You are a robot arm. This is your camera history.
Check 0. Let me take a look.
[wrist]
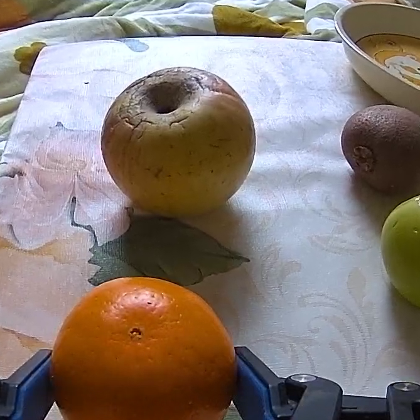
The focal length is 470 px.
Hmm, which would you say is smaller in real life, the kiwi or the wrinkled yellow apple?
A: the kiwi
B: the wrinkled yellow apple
A
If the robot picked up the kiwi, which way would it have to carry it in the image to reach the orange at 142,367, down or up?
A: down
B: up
A
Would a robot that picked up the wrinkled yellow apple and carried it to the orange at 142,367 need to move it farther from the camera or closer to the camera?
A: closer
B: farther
A
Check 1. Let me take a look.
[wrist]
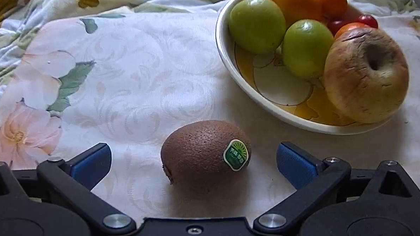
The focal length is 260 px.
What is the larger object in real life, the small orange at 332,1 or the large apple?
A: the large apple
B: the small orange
A
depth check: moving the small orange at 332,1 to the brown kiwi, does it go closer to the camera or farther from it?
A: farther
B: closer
B
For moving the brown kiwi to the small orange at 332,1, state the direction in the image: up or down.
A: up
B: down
A
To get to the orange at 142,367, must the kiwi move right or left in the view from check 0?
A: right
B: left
B
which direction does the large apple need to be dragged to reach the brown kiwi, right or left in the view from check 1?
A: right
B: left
B
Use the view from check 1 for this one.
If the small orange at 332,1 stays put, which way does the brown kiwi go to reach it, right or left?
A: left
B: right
B
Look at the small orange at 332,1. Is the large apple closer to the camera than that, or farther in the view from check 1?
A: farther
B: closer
B
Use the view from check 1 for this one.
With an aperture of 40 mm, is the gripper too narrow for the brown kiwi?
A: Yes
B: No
A
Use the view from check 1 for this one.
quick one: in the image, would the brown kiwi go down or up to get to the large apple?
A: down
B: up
B
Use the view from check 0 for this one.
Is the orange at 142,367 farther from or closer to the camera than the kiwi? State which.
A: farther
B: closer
B
